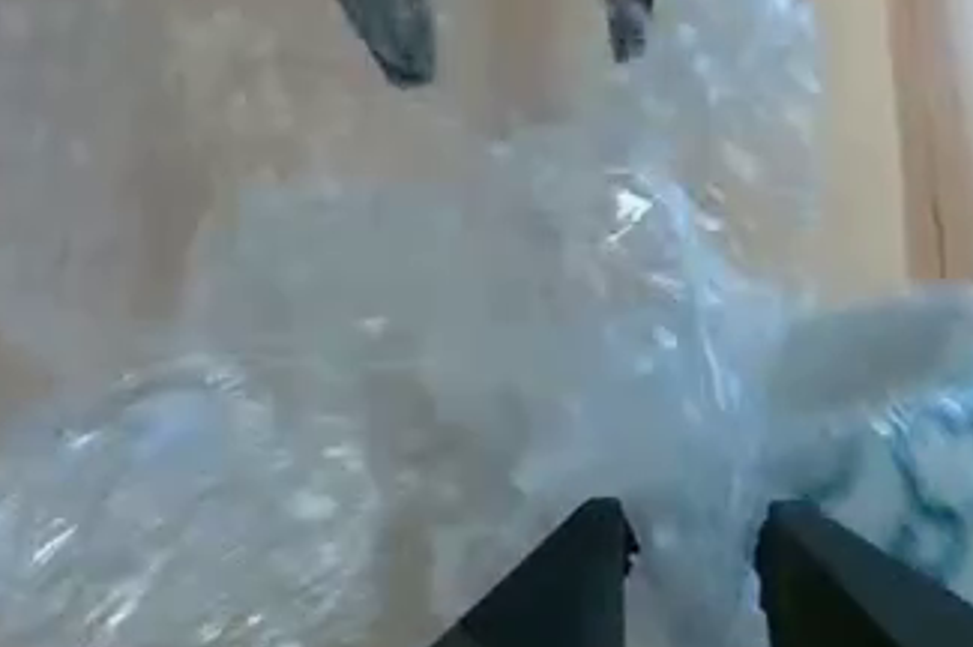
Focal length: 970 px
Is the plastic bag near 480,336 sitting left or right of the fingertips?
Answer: left
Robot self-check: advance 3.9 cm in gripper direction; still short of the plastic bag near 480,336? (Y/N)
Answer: Y
